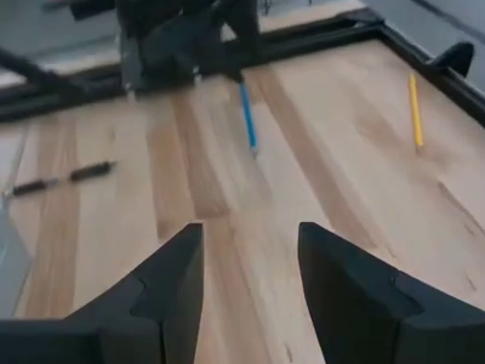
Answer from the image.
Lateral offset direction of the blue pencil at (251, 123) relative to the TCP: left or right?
Right, as far as I can tell.

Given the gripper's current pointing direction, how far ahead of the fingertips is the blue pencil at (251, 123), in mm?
Looks like 422 mm.

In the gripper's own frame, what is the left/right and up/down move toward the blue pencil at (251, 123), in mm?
You'd move 40 mm right and 73 mm down.

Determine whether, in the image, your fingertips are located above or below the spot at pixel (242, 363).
In the image, the fingertips are above the spot at pixel (242, 363).

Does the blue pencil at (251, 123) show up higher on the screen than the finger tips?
Yes.

